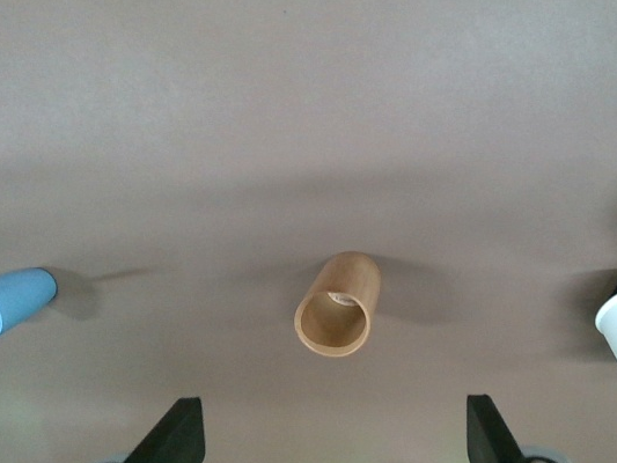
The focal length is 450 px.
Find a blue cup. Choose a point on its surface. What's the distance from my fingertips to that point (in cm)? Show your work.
Where the fingertips would meet: pixel (336, 401), depth: about 16.4 cm
Blue cup: pixel (24, 291), depth: about 60.6 cm
Ahead = object depth - fingertip depth = 60.6 - 16.4 = 44.2 cm
Right of the fingertips: about -45.5 cm
Down from the fingertips: about 1.3 cm
Total distance = sqrt(ahead^2 + right^2 + down^2) = sqrt(44.2^2 + (-45.5)^2 + 1.3^2) = 63.4 cm
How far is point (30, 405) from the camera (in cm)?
74.7
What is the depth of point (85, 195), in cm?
61.8
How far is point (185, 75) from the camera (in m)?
0.550
